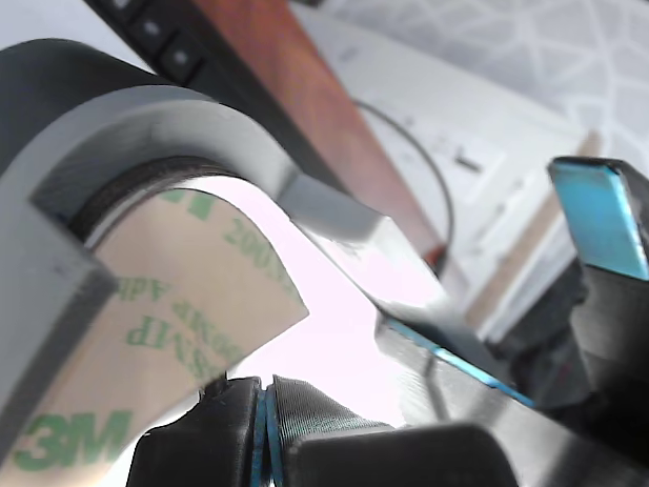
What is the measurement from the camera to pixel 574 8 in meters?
2.08

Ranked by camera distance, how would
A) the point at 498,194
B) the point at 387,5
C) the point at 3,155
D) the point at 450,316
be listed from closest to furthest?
the point at 3,155, the point at 450,316, the point at 498,194, the point at 387,5

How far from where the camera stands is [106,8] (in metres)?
0.41

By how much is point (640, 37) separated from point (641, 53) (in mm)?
62

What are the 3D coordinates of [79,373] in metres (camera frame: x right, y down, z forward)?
(-0.037, 0.020, 0.103)

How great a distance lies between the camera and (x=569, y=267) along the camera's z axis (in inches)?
80.07

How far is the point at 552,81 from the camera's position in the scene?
6.597 feet

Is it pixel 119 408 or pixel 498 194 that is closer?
pixel 119 408

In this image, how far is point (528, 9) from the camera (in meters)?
2.08

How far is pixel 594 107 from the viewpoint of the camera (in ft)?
6.52

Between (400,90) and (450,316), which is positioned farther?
(400,90)

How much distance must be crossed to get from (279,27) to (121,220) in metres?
0.48

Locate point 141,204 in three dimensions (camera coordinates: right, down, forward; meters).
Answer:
(-0.026, -0.006, 0.100)

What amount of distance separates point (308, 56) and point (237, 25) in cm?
9.0

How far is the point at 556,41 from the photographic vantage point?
2045mm

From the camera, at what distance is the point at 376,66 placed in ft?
6.21

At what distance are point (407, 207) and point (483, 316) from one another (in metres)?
0.83
